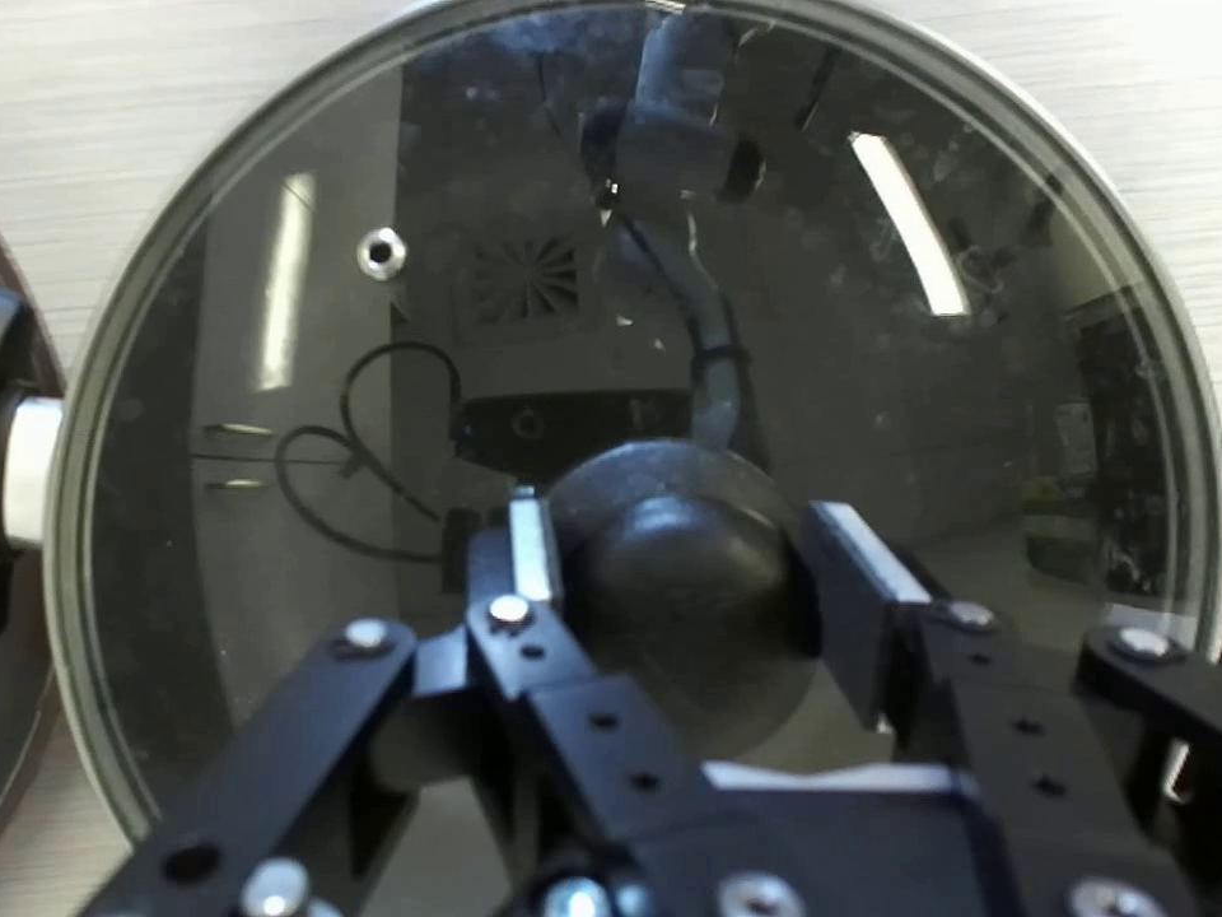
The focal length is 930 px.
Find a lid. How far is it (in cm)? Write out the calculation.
Pixel: (589, 227)
Opposite edges: (62, 461), (1158, 266)
Size in the image = √((1158 − 62)² + (461 − 266)²) = 1113 px
Actual size ≈ 24.2 cm
Depth = focal length × actual size / size in the image = 930 × 24.2 / 1113 = 20.2 cm
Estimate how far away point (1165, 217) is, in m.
0.33
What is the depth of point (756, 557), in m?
0.16
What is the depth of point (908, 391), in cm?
21.7
